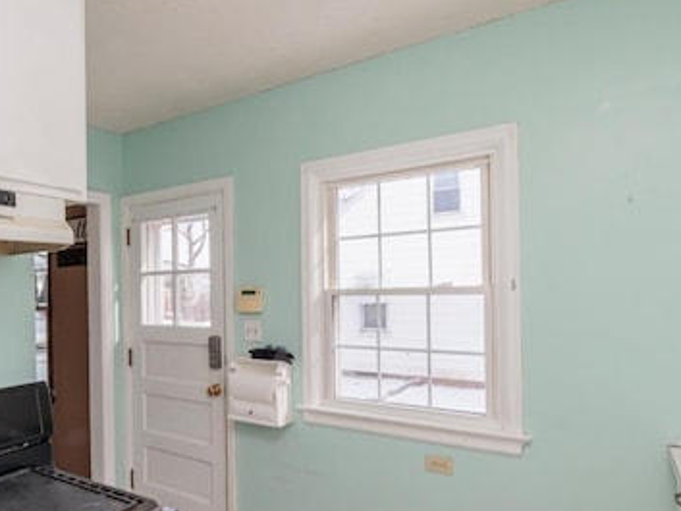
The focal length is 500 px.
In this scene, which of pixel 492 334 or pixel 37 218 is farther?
pixel 492 334

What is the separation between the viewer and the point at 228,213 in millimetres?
2729

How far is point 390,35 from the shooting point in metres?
2.23

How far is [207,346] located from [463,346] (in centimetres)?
142

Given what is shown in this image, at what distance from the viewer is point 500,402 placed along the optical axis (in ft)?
6.76

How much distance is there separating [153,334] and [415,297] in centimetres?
166

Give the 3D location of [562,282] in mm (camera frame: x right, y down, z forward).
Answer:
(810, 114, 1984)

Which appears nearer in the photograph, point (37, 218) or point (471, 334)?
point (37, 218)

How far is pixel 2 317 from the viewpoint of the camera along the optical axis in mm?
1514

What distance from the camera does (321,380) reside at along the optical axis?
2.47 m

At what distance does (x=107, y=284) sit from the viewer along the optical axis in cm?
302

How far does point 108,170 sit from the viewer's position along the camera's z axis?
312 centimetres

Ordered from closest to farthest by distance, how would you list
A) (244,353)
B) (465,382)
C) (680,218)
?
1. (680,218)
2. (465,382)
3. (244,353)

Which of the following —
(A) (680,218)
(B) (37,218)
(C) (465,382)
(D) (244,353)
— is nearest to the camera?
(B) (37,218)

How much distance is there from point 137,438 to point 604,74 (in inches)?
119

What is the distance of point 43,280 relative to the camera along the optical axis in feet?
11.3

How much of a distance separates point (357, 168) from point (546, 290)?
97 centimetres

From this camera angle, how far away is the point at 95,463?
295 centimetres

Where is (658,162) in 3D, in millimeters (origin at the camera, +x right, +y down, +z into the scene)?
(1060, -298, 1883)

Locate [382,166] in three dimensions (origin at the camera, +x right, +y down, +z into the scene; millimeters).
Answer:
(173, -385, 2353)

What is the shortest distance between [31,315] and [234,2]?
1.33 meters

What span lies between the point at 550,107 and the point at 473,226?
0.52 m

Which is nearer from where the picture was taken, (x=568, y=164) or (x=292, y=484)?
(x=568, y=164)
